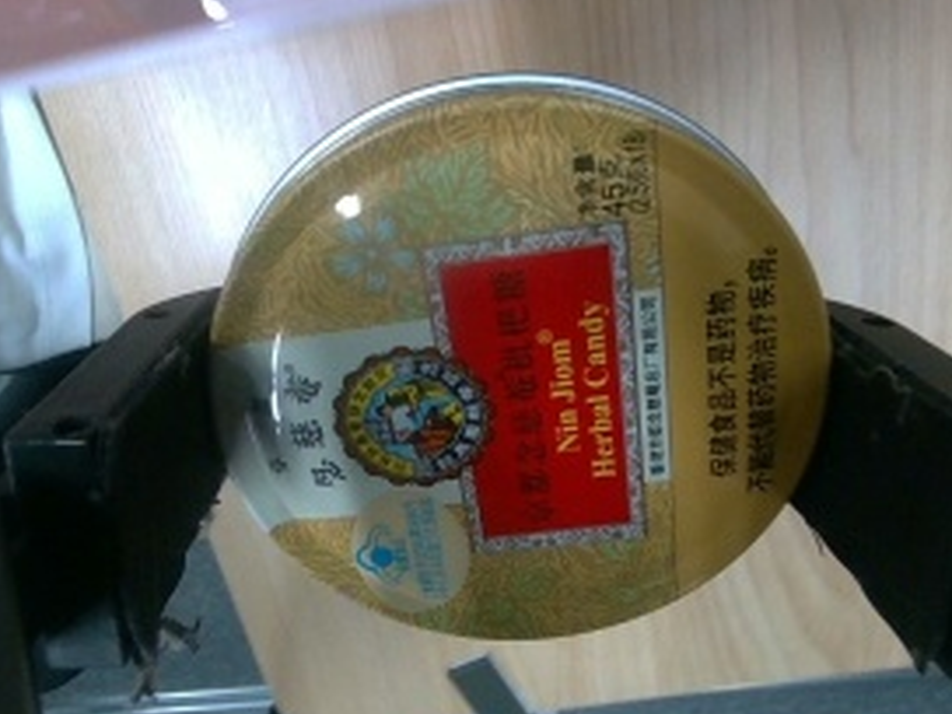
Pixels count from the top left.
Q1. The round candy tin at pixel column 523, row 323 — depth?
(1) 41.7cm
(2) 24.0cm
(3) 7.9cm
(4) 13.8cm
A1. 3

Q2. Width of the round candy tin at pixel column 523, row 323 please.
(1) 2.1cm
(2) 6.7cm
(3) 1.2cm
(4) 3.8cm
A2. 2

